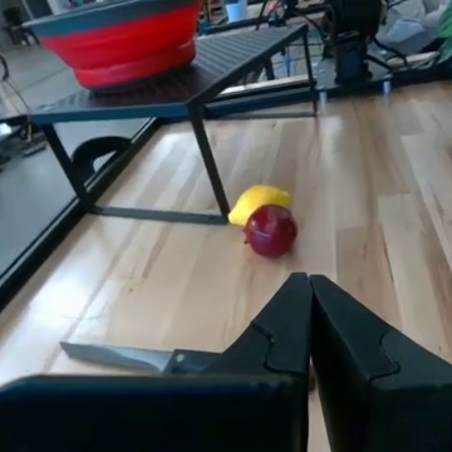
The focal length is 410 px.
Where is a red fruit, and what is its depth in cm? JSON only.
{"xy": [271, 227], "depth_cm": 35.7}
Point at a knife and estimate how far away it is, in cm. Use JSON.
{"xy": [178, 362], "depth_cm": 28.2}
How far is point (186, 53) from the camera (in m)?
0.46
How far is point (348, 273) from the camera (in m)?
0.34
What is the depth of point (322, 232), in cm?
39.6
